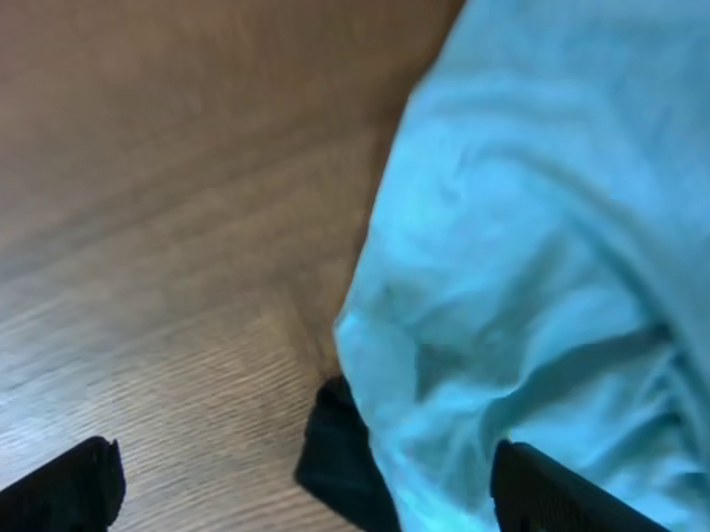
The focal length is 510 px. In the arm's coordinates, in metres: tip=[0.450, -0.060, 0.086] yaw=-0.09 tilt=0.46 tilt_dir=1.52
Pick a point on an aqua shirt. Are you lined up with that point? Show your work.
Aqua shirt: pixel (561, 234)
Spot straight below the gripper: (313, 379)
Offset right in the picture ≈ 0.089 m
Offset up in the picture ≈ 0.054 m
Picture right, in the arm's axes = (cos(yaw), sin(yaw)) = (cos(-0.09), sin(-0.09)) = (0.996, -0.090)
Picture up, in the arm's axes = (-sin(yaw), cos(yaw)) = (0.090, 0.996)
Move = offset right · picture right + offset up · picture up = 0.089 · (0.996, -0.090) + 0.054 · (0.090, 0.996) = (0.094, 0.046) m
Target = tip + move = (0.450, -0.060) + (0.094, 0.046) = (0.544, -0.014) m
Length of the move = √(0.094² + 0.046²) = 0.105 m
Lined up (within 0.02 m)? 0.105 ≥ 0.02, so no
